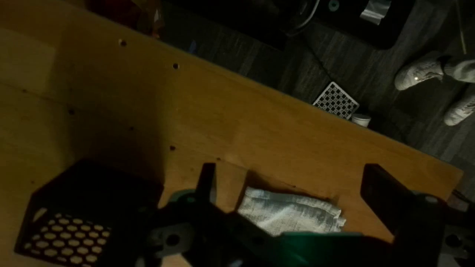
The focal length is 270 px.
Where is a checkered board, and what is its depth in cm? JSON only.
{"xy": [334, 101], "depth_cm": 143.1}
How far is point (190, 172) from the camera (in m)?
0.456
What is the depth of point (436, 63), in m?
1.290
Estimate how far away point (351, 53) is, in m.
1.369
